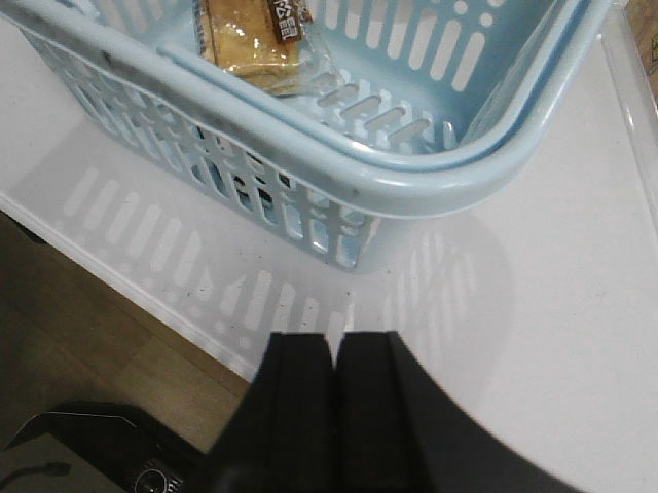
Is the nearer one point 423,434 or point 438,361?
point 423,434

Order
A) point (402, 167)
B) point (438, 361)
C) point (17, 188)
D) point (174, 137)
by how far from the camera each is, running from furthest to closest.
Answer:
point (17, 188) → point (438, 361) → point (174, 137) → point (402, 167)

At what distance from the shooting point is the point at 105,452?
0.971 m

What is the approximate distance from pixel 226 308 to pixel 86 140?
0.576 ft

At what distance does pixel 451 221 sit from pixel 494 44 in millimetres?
124

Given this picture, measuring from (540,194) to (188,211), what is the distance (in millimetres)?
266

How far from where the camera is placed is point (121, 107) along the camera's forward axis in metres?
0.303

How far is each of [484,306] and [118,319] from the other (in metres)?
0.992

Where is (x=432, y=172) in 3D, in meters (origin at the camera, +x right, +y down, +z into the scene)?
(0.037, -0.022, 0.176)

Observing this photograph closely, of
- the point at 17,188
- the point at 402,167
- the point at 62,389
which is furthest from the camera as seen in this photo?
the point at 62,389

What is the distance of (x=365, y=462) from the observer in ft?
0.246

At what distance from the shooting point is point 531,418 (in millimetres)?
323

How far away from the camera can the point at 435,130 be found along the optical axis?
15.98 inches

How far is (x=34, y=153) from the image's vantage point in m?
0.384

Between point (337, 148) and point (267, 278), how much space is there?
0.191 m

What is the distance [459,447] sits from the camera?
0.072m

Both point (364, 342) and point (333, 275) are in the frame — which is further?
point (333, 275)

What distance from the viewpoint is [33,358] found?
3.614 feet

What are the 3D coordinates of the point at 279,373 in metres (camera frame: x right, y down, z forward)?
(-0.009, 0.026, 0.097)

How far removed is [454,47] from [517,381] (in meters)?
0.235

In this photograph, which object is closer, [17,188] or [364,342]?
[364,342]

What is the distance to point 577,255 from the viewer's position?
372 mm

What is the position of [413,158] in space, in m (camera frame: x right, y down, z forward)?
(0.031, -0.027, 0.177)
